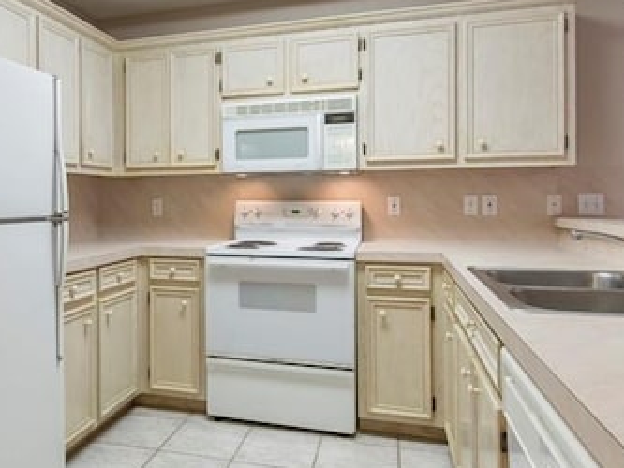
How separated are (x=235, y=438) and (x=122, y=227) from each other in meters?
1.67

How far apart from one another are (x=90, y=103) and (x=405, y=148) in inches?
70.1

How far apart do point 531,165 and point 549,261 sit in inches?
25.2

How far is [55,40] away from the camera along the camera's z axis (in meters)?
2.50

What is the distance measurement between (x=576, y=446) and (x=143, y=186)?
3160 mm

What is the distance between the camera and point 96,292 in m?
2.46

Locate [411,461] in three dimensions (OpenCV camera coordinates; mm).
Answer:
(417, 1016, 2578)

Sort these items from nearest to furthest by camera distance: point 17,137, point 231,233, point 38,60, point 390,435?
point 17,137
point 38,60
point 390,435
point 231,233

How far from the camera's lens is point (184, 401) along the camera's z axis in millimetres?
2958

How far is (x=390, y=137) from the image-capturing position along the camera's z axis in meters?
2.98

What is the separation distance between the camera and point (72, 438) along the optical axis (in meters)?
2.27

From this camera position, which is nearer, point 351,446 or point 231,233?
point 351,446

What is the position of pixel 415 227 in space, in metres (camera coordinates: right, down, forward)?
(0.57, -0.05, 3.29)

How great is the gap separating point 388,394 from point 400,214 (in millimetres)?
1056

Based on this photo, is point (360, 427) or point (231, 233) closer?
point (360, 427)

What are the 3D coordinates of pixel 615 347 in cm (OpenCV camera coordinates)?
(54, 20, 111)

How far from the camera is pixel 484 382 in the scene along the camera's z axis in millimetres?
1586

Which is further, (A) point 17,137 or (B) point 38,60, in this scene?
(B) point 38,60

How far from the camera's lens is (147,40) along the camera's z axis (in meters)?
3.10

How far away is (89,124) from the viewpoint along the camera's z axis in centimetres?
283

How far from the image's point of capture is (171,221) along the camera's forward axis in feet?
11.5

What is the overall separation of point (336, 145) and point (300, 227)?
59 centimetres

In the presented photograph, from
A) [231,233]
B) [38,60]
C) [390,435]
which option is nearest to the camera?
[38,60]
